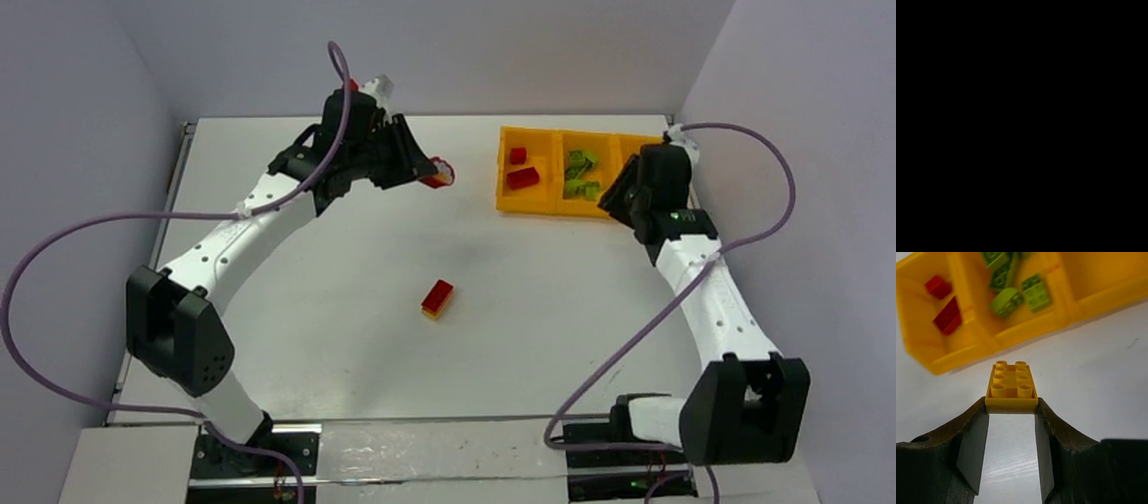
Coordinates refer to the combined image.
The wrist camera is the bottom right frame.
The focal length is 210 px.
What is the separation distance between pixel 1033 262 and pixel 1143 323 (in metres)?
0.184

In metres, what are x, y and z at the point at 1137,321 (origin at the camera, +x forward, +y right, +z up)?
(0.275, 0.154, 0.075)

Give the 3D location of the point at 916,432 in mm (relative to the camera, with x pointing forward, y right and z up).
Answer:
(397, -206, -107)

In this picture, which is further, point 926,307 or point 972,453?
point 926,307

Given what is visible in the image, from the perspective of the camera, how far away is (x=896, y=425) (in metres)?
0.413

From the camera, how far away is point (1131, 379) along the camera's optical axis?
27.8cm

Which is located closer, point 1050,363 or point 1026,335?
point 1026,335

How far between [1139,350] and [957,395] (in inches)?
11.58

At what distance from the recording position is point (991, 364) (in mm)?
343

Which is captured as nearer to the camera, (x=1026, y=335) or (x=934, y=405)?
(x=1026, y=335)

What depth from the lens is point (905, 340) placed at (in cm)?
30.5

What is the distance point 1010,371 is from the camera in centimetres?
16.8

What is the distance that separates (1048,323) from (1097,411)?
140 millimetres

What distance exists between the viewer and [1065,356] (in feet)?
1.002

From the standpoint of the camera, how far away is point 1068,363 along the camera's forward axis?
30.4 cm

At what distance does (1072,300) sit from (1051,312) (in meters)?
0.032

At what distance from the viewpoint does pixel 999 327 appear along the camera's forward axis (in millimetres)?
316
